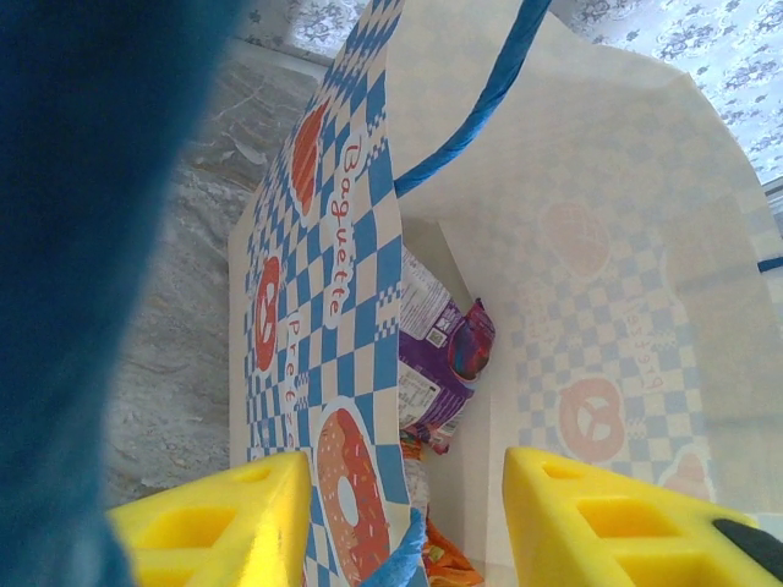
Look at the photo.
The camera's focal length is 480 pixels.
### The camera defines the axes x forward, y left, z up. What's the position of the purple packet relative to it in centimetres?
(33.7, -3.3, -3.4)

